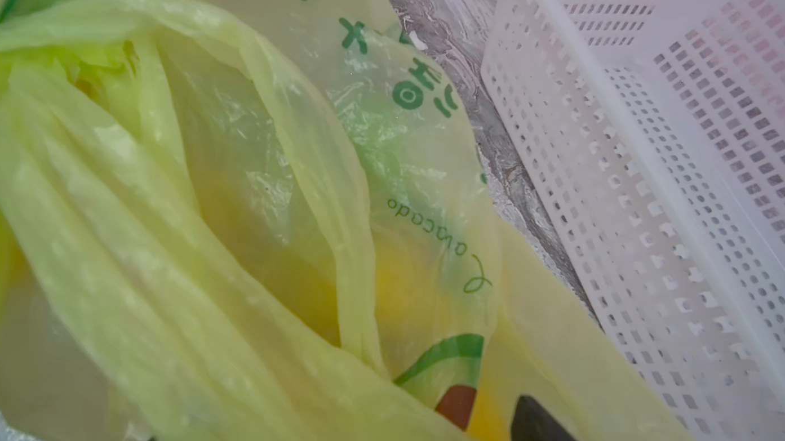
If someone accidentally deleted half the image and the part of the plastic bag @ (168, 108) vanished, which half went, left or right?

left

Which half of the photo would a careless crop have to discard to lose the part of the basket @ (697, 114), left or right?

right

